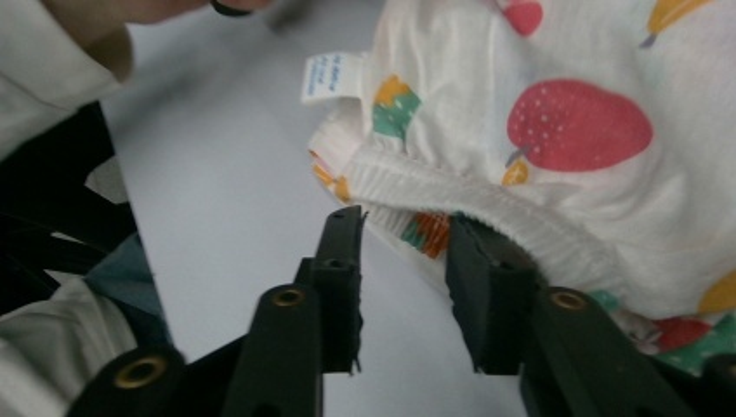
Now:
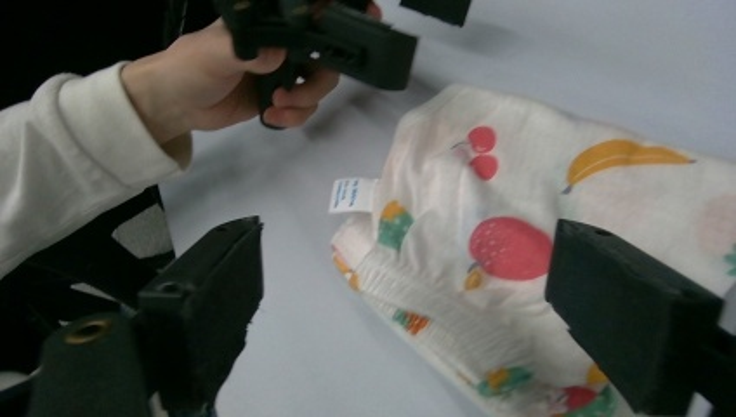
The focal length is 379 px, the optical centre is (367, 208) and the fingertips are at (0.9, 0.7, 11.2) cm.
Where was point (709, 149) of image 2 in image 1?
out of view
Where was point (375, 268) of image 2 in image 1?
[372, 164]
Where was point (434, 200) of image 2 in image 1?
[451, 70]
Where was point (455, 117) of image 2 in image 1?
out of view
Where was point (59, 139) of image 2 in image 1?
out of view
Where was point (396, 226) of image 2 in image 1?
[398, 110]
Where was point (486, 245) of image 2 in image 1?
[535, 123]
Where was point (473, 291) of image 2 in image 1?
[518, 186]
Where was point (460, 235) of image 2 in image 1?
[492, 116]
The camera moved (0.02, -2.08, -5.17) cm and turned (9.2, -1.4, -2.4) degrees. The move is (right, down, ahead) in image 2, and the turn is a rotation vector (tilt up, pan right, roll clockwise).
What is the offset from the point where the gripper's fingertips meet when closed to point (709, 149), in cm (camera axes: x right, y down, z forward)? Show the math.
In image 1: out of view, so can't triangulate
Estimated depth: about 16.2 cm
Right of the camera: about 14.8 cm
Down from the camera: about -2.6 cm
From the fingertips = (right, down, depth) - fingertips = (14.8, -2.6, 16.2) - (0.9, 0.7, 11.2) = (13.9, -3.3, 5.0) cm
Between the fingers? no
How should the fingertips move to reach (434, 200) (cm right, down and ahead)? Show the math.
In image 1: (451, 70)
Lens distortion: small
With the camera's turn undone = (451, 70) rotated by (-9.2, 1.4, 2.4) degrees = (461, 139)
Shift in y = 139 - 200 = -61 px
Pixels from centre = 139 - 208 = -69 px
Depth = (focal length * move down - pixels from centre * move ahead) / shift = (379 * (-2.08) - (-69) * (-5.17)) / (-61) = (-788.32 - 356.73) / (-61) = -1145.05 / (-61) = 18.8 cm
Right of the camera = (x - centre x) * depth / focal length = (434 - 367) * 18.8 / 379 = 3.3 cm
Down from the camera = (y - centre y) * depth / focal length = (200 - 208) * 18.8 / 379 = -0.4 cm
From the fingertips = (right, down, depth) - fingertips = (3.3, -0.4, 18.8) - (0.9, 0.7, 11.2) = (2.4, -1.1, 7.6) cm
Between the fingers? no
